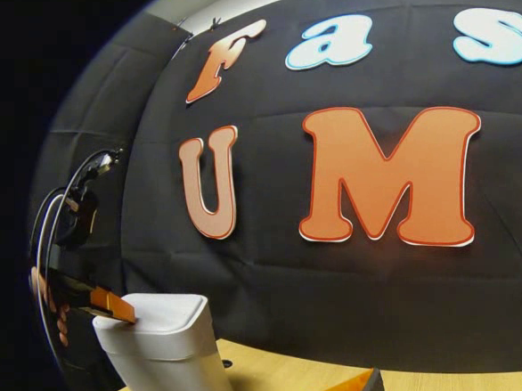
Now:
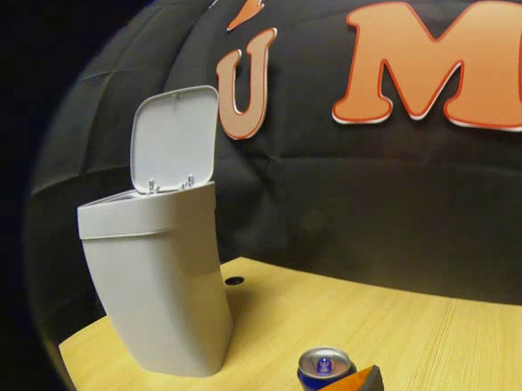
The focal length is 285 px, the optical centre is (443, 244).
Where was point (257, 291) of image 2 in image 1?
[250, 374]
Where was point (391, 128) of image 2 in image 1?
[353, 246]
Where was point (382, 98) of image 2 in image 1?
[342, 218]
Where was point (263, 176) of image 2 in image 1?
[237, 275]
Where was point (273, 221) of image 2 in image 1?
[251, 313]
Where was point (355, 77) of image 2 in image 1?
[317, 196]
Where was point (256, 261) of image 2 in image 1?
[238, 344]
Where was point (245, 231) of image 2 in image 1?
[223, 318]
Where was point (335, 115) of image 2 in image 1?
[302, 232]
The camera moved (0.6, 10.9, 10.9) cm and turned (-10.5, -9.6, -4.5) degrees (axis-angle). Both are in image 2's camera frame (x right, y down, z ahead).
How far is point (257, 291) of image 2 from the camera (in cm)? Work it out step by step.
In image 1: (250, 374)
Lens distortion: too large to triangulate
Depth by eye ~ 48.5 cm
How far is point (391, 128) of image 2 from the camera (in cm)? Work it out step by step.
In image 1: (353, 246)
Lens distortion: too large to triangulate
Depth by eye ~ 43.8 cm
